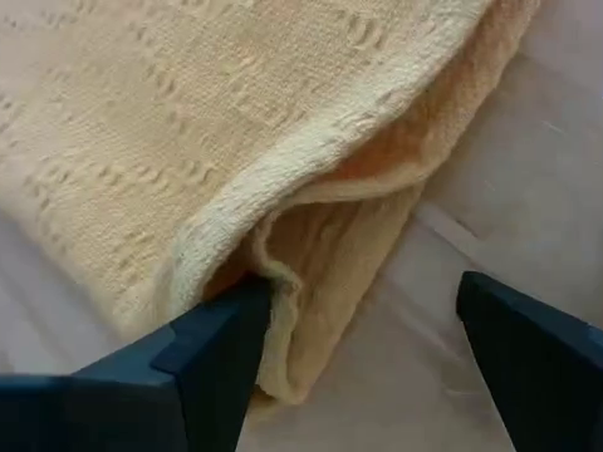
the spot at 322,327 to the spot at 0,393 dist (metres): 0.087
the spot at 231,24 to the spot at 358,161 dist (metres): 0.068
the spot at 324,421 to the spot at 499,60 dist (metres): 0.111
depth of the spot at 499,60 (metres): 0.099
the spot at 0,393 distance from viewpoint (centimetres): 3.6
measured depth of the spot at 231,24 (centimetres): 13.2
